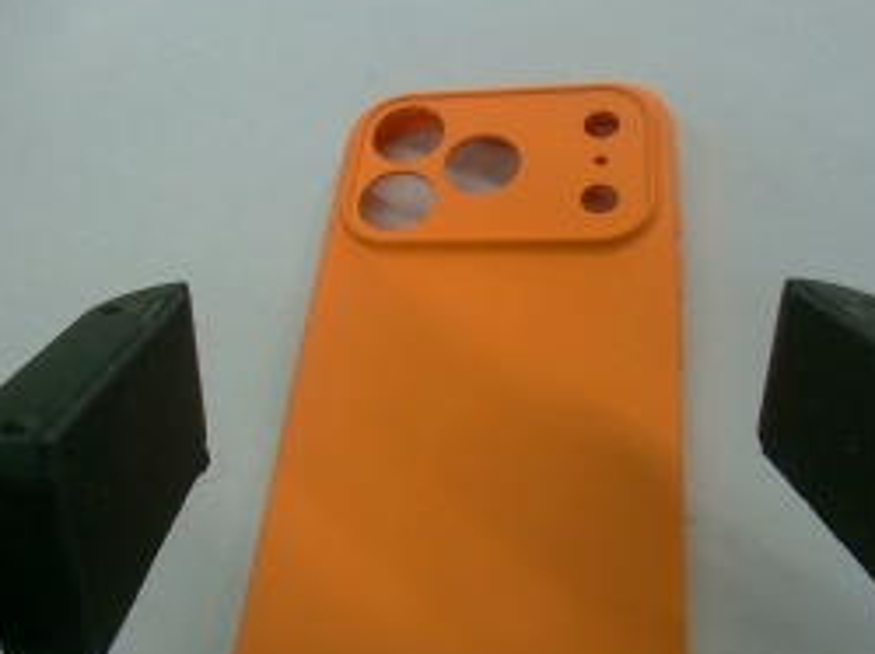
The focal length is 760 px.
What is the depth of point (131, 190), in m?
0.200
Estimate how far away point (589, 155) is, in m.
0.162
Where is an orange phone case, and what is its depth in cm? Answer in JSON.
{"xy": [463, 627], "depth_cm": 12.2}
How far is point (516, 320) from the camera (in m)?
0.146
